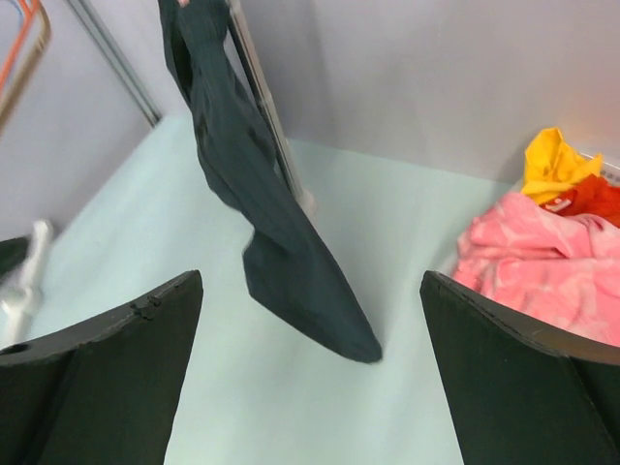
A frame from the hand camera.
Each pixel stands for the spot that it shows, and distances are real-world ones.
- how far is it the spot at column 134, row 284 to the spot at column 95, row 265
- roughly 11.0cm
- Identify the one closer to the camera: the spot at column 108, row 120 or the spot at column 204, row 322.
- the spot at column 204, row 322
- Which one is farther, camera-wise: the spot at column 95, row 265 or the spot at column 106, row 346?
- the spot at column 95, row 265
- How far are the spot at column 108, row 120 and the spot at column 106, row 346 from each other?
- roughly 96.0cm
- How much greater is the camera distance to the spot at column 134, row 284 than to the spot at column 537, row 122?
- roughly 14.6cm
